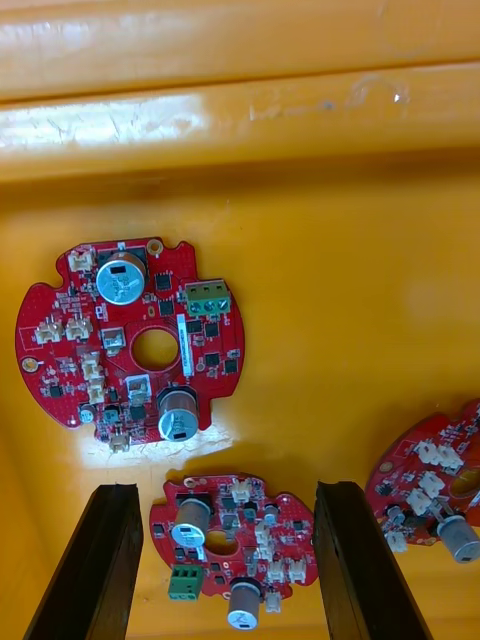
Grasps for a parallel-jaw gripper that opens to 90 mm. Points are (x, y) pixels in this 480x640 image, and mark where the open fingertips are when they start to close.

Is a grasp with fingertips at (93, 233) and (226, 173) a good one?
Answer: No

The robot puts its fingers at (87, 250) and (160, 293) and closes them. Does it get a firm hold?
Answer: Yes

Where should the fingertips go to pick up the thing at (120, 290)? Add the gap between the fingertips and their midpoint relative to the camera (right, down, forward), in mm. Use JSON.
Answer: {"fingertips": [[73, 252], [172, 294]], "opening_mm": 39, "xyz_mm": [-39, -13, 145]}

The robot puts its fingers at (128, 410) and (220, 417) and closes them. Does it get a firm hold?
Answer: Yes

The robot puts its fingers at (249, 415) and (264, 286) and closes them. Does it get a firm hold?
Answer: No

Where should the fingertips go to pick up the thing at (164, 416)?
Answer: [[131, 410], [220, 405]]

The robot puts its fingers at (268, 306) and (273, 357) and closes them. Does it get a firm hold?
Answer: No

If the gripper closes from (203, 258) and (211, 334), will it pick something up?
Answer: Yes

